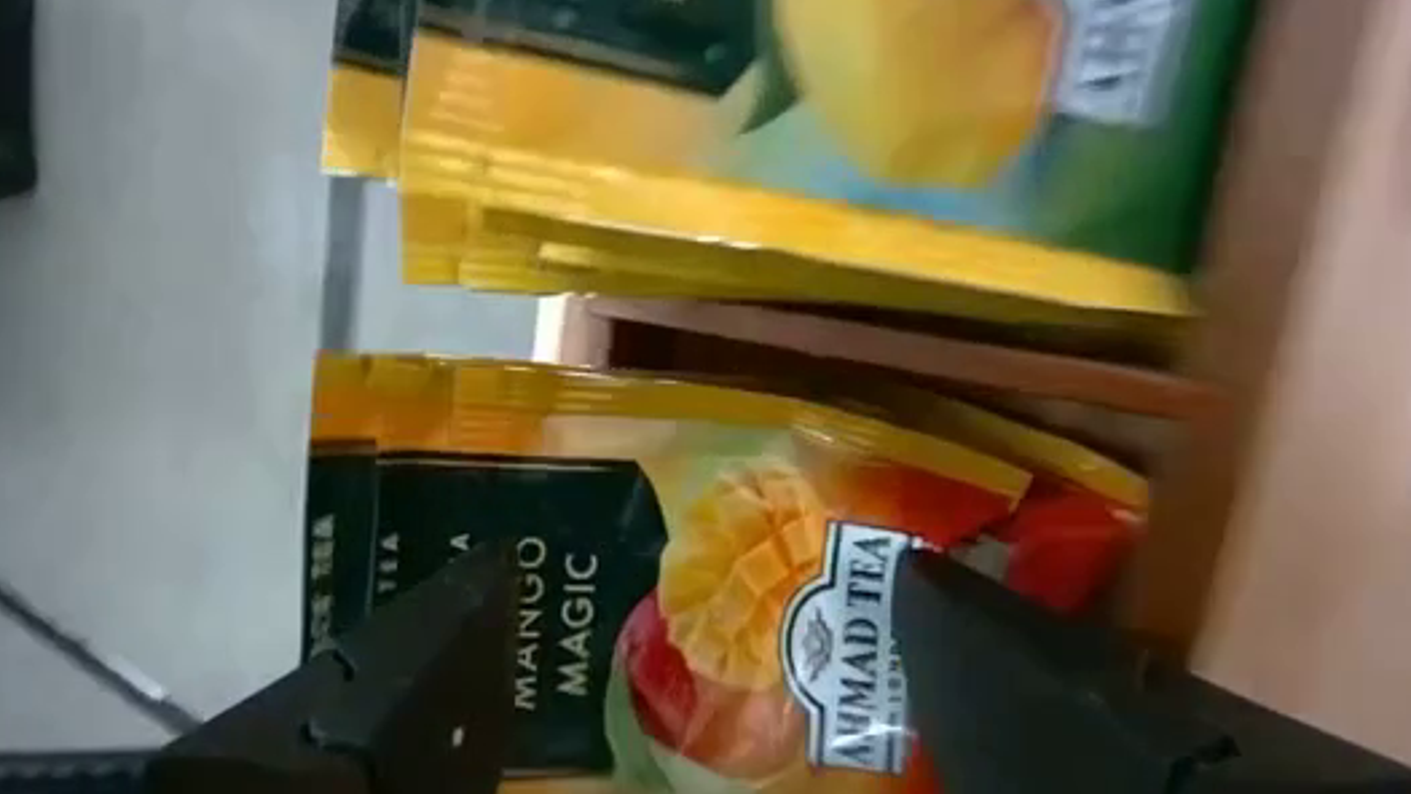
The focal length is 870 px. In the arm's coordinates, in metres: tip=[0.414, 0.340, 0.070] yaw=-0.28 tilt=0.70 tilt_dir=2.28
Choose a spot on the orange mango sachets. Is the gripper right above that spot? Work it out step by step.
Orange mango sachets: pixel (578, 599)
Where the gripper would land: (720, 584)
Gap right in the image ~ -0.012 m
Gap up in the image ~ -0.001 m
Image right, in the arm's axes = (cos(yaw), sin(yaw)) = (cos(-0.28), sin(-0.28)) = (0.961, -0.276)
Image up, in the arm's axes = (-sin(yaw), cos(yaw)) = (0.276, 0.961)
Move = gap right * image right + gap up * image up = -0.012 * (0.961, -0.276) + (-0.001) * (0.276, 0.961) = (-0.012, 0.002) m
Goal = tip + move = (0.414, 0.340) + (-0.012, 0.002) = (0.402, 0.342) m
Distance to move = sqrt((-0.012)**2 + 0.002**2) = 0.012 m
Lined up (within 0.02 m)? 0.012 < 0.02, so yes
